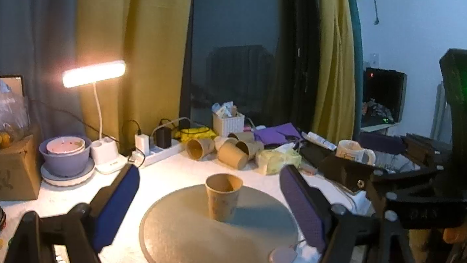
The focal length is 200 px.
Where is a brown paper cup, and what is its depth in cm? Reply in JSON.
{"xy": [230, 154], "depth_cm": 60.8}
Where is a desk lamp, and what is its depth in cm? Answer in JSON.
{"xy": [107, 158], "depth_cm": 56.1}
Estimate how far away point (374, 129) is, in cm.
107.7
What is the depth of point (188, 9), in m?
0.61
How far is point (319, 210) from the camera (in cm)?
7.2
